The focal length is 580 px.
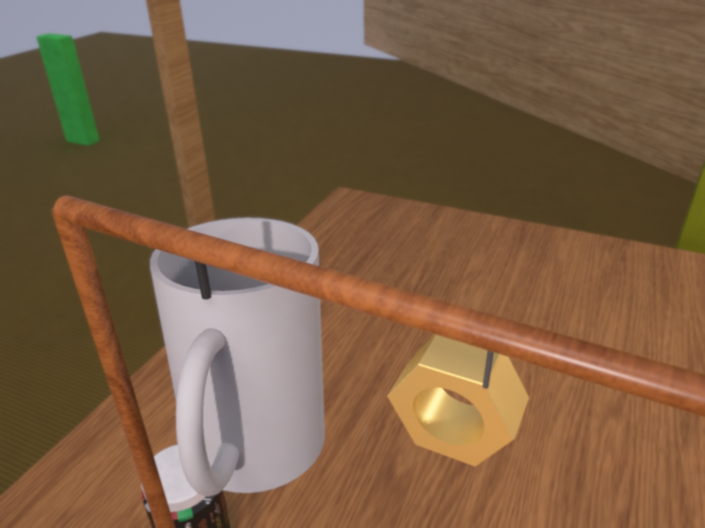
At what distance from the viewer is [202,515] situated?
50.6 centimetres

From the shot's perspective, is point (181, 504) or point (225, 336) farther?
point (181, 504)

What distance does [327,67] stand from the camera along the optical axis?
449.7 centimetres

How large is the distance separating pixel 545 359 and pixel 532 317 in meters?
0.747

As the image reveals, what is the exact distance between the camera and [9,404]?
5.171 ft

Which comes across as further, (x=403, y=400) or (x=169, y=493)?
(x=169, y=493)

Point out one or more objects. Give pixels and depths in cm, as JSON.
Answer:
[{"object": "nut", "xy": [453, 417], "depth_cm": 21.1}]

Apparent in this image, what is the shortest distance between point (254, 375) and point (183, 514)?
1.040 ft

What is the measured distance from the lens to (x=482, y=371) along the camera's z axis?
0.185 metres

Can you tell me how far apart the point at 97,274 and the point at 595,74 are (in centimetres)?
323.9

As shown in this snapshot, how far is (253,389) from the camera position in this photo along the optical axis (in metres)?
0.249

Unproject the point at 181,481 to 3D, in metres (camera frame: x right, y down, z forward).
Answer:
(-0.147, 0.187, 0.502)

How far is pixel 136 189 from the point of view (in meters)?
2.704

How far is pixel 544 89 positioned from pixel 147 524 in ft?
10.897

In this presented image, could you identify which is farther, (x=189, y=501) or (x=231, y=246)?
(x=189, y=501)

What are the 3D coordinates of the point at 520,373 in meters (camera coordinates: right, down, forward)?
(0.221, 0.145, 0.771)

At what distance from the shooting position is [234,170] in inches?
113.08

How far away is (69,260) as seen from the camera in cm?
25.0
